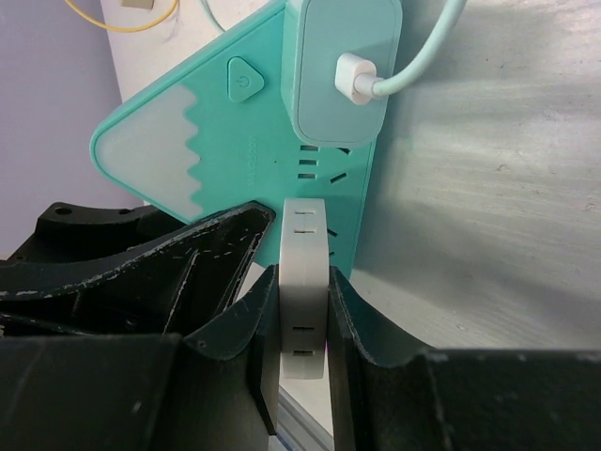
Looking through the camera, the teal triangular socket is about 14.3 cm away.
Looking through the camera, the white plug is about 11.9 cm away.
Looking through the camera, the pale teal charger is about 11.8 cm away.
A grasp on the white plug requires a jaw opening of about 1.6 cm.
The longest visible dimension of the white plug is 7.0 cm.
